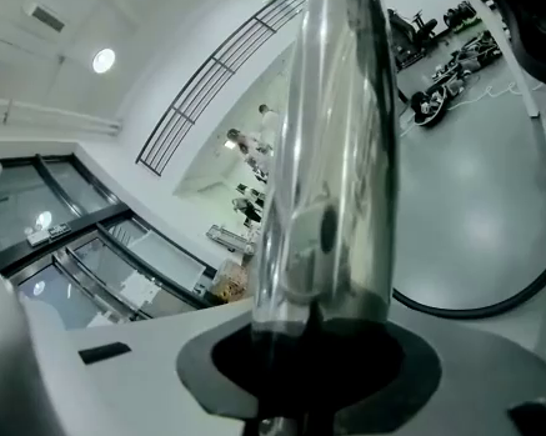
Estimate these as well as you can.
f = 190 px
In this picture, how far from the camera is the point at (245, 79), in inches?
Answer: ~152.2 in
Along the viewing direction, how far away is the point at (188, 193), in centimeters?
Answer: ~536.9 cm
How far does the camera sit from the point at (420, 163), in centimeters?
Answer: ~110.3 cm
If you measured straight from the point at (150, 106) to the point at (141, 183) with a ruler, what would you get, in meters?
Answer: ~2.015 m
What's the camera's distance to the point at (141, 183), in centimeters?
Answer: ~394.7 cm
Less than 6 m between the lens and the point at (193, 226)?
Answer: Yes
